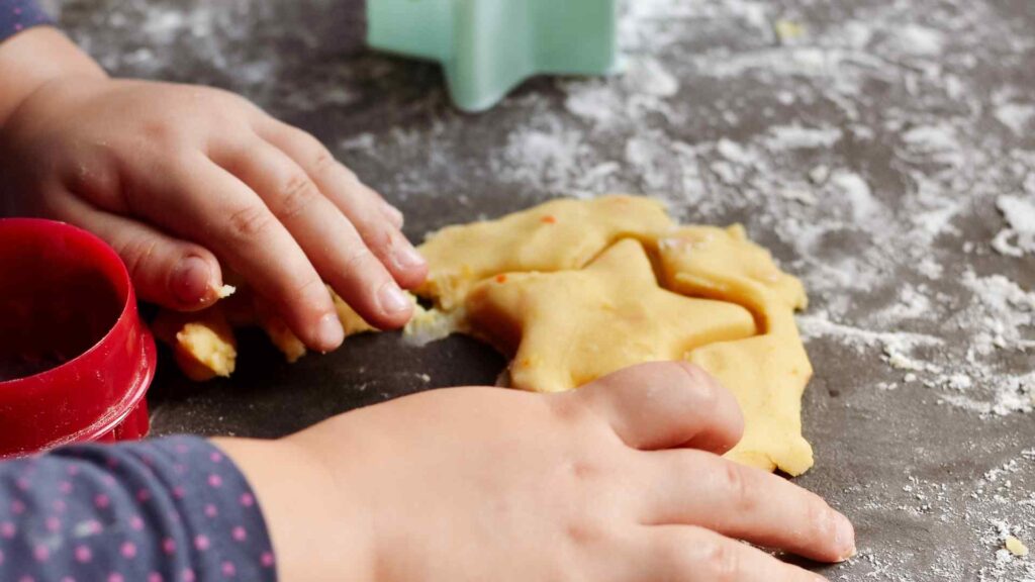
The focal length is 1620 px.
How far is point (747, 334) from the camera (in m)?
0.358
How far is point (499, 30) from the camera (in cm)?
43.2
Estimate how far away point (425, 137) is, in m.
0.429
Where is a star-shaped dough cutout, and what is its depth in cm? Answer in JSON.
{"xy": [594, 320], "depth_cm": 35.2}
